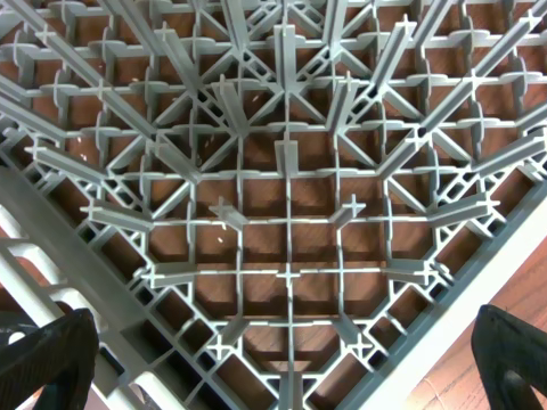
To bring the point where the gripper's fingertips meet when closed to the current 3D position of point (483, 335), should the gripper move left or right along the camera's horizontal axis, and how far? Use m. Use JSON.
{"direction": "right", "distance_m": 0.050}

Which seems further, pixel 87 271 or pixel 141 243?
pixel 141 243

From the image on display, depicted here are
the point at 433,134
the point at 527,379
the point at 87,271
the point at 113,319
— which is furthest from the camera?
the point at 433,134

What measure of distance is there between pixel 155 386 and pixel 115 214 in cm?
10.8

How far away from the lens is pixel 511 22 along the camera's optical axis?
29.5 cm

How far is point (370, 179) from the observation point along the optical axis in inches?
11.63

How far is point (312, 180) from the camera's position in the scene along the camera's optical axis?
300mm

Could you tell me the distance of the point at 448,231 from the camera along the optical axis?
275mm

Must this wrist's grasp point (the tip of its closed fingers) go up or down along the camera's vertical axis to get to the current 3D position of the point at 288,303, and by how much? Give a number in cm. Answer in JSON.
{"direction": "down", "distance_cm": 3.9}

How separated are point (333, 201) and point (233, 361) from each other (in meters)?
0.15

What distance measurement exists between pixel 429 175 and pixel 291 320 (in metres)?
0.15

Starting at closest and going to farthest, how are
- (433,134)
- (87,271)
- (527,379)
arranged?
(527,379)
(87,271)
(433,134)

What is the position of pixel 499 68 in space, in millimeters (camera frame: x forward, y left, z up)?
(297, -187, 113)

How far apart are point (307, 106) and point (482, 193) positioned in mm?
145

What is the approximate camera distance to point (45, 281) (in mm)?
244

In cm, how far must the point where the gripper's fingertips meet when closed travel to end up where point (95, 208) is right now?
18.0

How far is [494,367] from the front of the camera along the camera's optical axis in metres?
0.09

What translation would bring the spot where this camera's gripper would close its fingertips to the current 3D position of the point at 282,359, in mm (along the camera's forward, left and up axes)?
(190, -4, -85)

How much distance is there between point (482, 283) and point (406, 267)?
6.1cm

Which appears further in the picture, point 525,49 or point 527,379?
point 525,49

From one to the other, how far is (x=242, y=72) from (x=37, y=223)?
19.0 cm

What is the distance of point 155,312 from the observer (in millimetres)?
284

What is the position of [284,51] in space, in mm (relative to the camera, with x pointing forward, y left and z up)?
(253, -8, 105)

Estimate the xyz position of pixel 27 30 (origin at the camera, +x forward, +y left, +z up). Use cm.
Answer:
(31.8, 20.9, 14.9)

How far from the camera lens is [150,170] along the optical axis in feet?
0.97

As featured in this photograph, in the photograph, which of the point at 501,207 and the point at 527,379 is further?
the point at 501,207

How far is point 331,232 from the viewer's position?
0.969 ft
